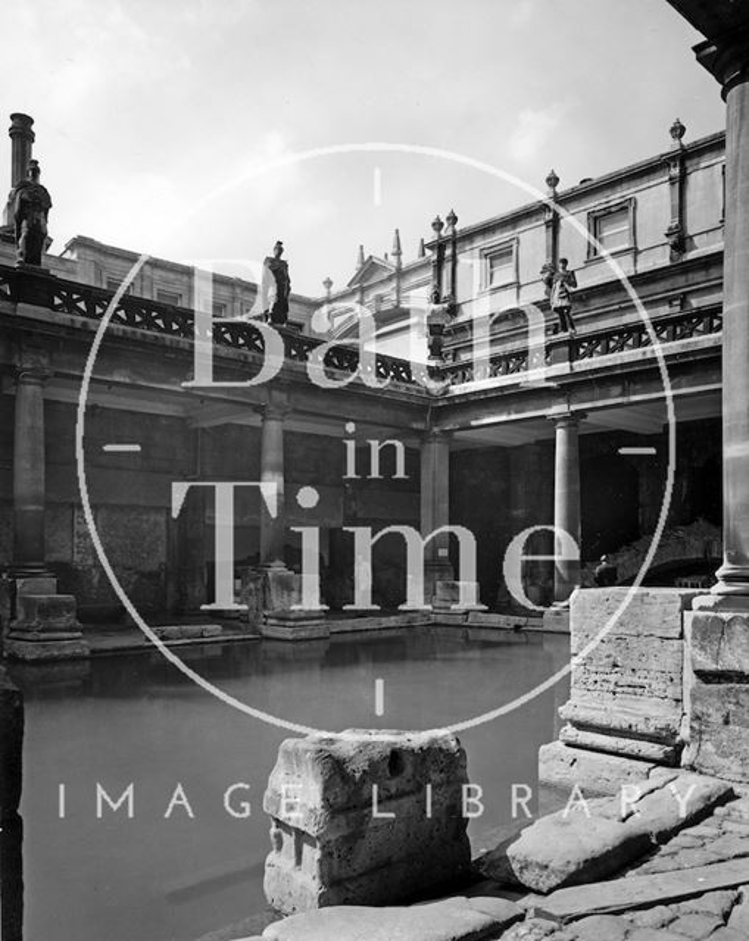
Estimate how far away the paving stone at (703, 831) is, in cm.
416.4
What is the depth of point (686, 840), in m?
4.004
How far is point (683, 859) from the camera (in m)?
3.771
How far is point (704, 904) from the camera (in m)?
3.197
